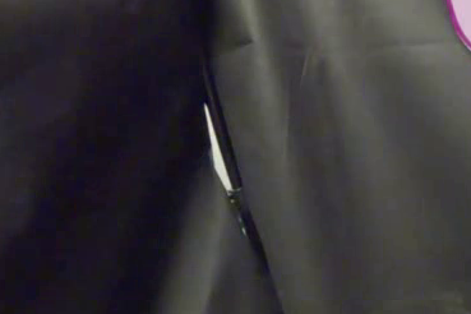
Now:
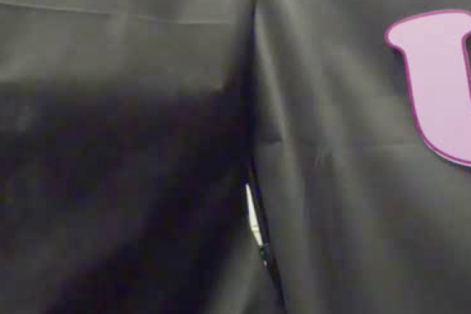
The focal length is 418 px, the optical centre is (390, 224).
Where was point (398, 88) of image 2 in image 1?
out of view
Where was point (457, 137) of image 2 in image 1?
out of view
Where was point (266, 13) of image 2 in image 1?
out of view
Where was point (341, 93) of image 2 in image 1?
out of view
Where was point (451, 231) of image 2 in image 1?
out of view
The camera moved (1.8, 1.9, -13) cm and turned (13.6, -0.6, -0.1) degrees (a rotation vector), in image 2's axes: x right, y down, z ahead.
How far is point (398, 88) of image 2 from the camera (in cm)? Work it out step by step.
In image 1: out of view, so can't triangulate
Depth by eye ≈ 40.7 cm
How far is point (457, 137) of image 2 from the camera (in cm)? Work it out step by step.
In image 1: out of view, so can't triangulate
Depth by eye ≈ 39.3 cm
